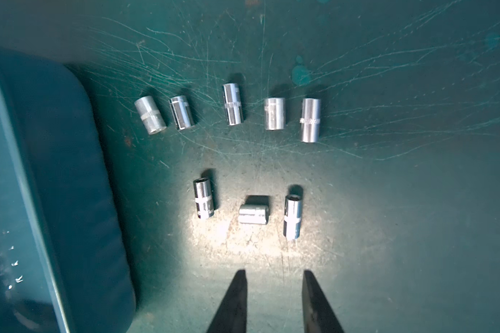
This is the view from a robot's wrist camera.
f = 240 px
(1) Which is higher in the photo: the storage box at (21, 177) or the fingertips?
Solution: The storage box at (21, 177) is higher in the photo.
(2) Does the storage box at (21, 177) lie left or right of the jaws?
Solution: Left, as far as I can tell.
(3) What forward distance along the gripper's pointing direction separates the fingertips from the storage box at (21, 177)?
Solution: Close to 4.6 centimetres.
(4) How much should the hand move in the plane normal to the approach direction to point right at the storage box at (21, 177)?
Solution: Move the gripper 13.0 centimetres left and 2.1 centimetres up.
